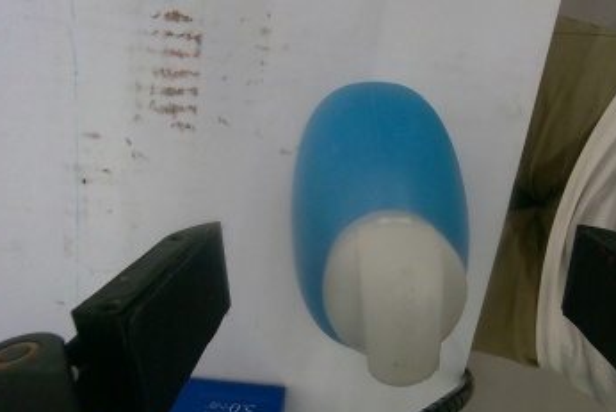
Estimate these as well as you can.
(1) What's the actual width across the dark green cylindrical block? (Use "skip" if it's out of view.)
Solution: skip
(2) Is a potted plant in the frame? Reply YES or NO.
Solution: NO
